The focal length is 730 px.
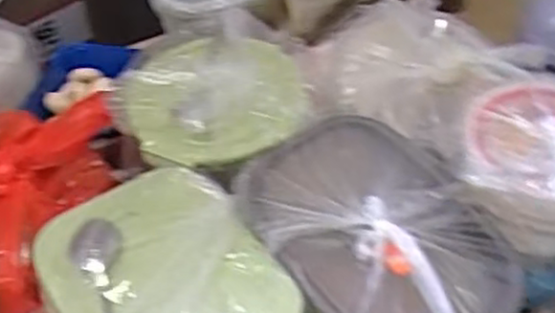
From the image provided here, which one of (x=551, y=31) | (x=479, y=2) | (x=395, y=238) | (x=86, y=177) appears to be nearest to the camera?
(x=395, y=238)

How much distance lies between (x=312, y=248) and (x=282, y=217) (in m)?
0.032

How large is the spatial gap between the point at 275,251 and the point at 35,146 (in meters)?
0.259

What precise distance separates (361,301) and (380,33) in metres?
0.283

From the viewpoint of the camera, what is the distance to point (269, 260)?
0.533m

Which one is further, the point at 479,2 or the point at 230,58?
the point at 479,2

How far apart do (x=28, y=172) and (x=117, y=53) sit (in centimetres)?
21.5

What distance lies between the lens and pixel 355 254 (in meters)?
0.528

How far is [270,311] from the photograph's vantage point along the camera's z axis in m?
0.506

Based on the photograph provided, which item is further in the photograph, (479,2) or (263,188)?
(479,2)

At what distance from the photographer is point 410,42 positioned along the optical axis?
67.7 centimetres

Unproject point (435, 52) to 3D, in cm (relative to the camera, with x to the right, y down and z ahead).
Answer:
(14.4, -9.5, 66.1)

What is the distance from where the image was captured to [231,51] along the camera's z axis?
692 mm

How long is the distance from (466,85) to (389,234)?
0.181 meters

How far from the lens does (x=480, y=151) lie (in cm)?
55.5

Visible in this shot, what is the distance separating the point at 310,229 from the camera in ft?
1.793

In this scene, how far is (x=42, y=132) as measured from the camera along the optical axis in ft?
2.184

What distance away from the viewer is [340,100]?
2.073ft

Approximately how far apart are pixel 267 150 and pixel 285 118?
37 millimetres

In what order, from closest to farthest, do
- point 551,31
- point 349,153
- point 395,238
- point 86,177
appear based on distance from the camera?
1. point 395,238
2. point 349,153
3. point 86,177
4. point 551,31

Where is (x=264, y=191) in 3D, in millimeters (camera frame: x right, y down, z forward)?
(-10, 27, 566)

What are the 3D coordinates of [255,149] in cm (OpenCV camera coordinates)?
(-1.9, -0.6, 61.6)

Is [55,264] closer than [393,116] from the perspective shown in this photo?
Yes
